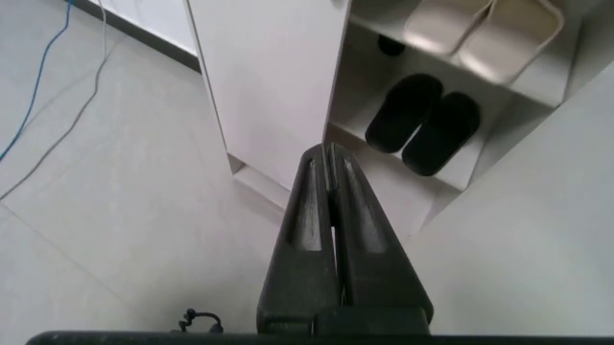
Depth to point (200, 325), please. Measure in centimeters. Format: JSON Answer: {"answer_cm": 71.9}
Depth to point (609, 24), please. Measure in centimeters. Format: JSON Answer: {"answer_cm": 33.8}
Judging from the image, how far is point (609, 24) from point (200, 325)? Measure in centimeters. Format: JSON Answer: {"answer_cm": 86.4}
